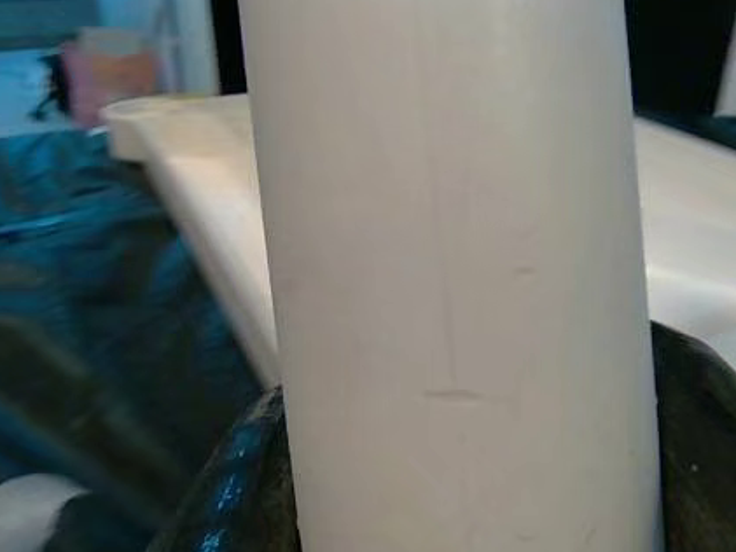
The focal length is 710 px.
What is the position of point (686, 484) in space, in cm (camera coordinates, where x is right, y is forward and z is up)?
(2.9, 6.2, -1.9)

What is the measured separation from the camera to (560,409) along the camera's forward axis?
0.060 metres

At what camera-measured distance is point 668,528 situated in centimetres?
6.4

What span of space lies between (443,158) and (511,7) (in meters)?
0.014

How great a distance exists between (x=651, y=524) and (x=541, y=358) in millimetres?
20

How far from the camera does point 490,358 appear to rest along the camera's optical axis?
2.34 inches

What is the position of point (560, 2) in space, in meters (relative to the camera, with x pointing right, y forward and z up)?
(0.017, 0.062, 0.024)

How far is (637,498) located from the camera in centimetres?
6.3

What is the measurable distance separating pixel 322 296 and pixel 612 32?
0.122 feet

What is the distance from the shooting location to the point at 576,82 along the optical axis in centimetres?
6.3

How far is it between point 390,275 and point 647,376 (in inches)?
1.10

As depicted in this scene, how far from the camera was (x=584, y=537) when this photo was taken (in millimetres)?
60

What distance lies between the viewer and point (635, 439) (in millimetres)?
64

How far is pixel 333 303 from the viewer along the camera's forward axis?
63mm

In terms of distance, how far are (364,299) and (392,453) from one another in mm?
14

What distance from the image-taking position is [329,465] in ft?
0.208

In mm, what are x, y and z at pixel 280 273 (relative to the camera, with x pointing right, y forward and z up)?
(-8, 68, 0)
